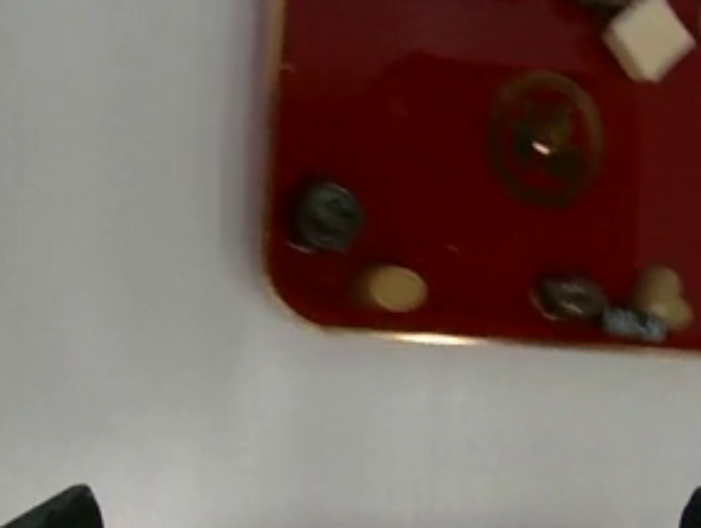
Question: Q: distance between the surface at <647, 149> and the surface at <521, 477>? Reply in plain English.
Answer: About 15.1 cm.

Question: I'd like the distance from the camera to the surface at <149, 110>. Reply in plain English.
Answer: 36.1 cm from the camera.

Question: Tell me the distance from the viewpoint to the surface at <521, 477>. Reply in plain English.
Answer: Depth: 40.2 cm.

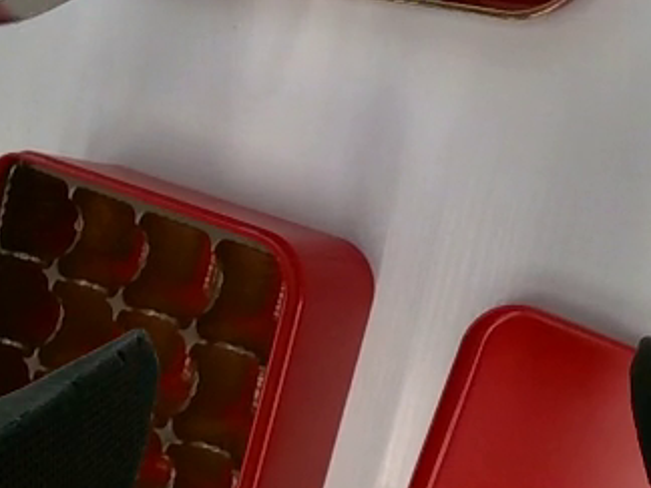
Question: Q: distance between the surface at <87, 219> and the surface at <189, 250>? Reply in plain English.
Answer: About 6.4 cm.

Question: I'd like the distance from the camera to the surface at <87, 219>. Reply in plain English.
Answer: 36.3 cm from the camera.

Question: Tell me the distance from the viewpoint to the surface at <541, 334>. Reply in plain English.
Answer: Depth: 29.0 cm.

